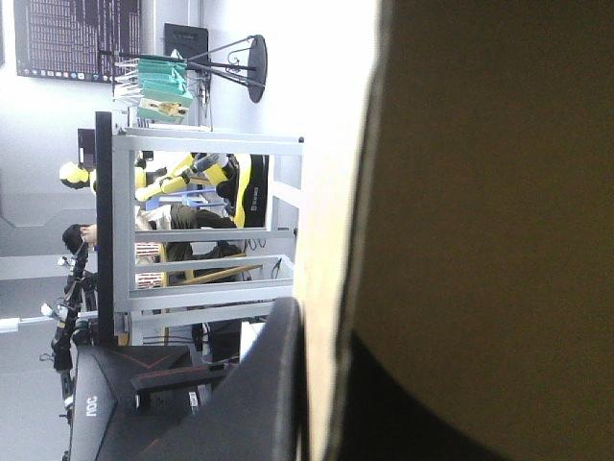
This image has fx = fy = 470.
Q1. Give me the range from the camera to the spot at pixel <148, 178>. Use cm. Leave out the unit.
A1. 342

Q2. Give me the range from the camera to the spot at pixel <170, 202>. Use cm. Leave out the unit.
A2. 369

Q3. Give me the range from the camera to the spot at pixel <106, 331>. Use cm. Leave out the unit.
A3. 168

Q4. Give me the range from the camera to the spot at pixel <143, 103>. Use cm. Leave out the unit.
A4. 333

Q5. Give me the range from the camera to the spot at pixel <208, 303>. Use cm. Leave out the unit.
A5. 202

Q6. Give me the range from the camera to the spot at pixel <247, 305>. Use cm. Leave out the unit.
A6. 230

